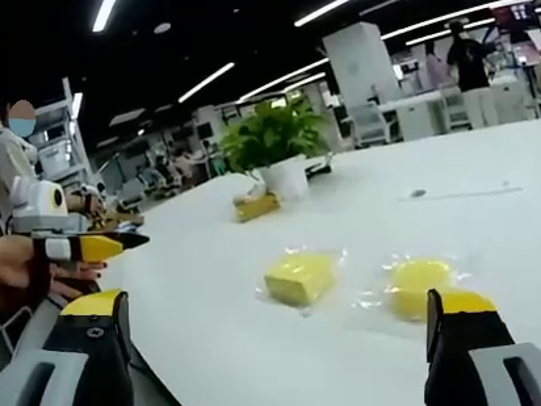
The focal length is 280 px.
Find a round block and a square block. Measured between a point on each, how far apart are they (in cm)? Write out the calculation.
Round block: pixel (416, 285), depth ≈ 26.3 cm
Square block: pixel (300, 277), depth ≈ 36.9 cm
Gap across the image ≈ 12.6 cm
Depth gap = 36.9 - 26.3 = 10.6 cm
Distance = √(gap across the image² + depth gap²) = √(12.6² + 10.6²) = 16.5 cm
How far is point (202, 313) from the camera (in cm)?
41.4
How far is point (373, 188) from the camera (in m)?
0.730
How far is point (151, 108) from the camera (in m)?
5.114
